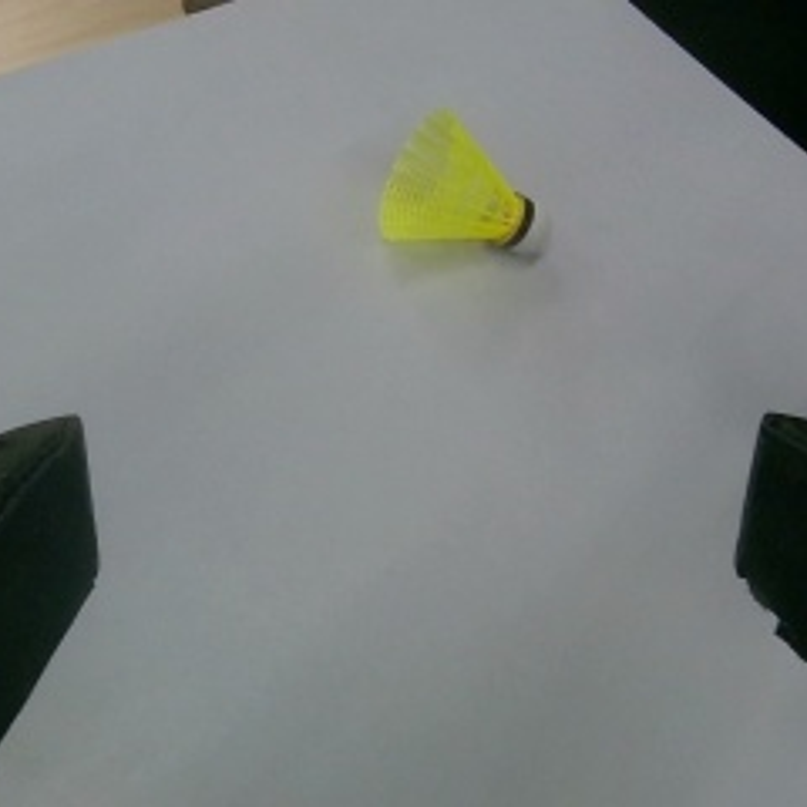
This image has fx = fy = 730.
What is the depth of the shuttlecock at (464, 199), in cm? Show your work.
True size ≈ 4.9 cm
Opposite edges: (460, 243), (471, 136)
Apparent size = √((471 − 460)² + (243 − 136)²) = 108 px
Distance from the camera = focal length × true size ÷ apparent size = 730 × 4.9 ÷ 108 = 33.1 cm
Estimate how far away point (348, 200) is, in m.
0.37
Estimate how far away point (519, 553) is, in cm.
30.4
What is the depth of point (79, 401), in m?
0.29
